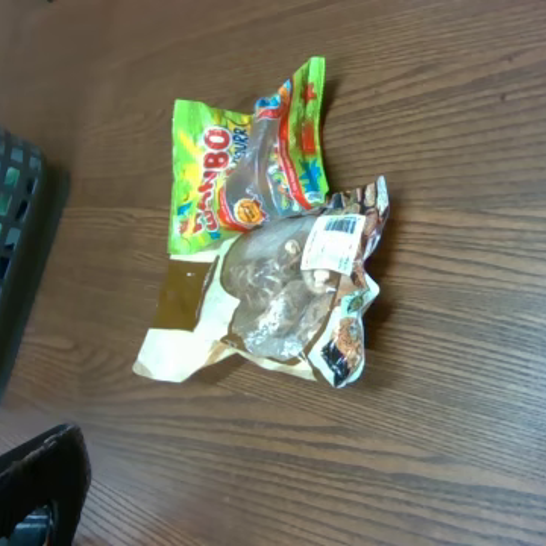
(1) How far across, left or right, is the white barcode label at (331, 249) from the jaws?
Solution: right 0.2 in
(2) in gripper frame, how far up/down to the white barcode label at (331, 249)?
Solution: down 2.4 in
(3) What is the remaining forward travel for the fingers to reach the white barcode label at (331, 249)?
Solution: roughly 10.0 in
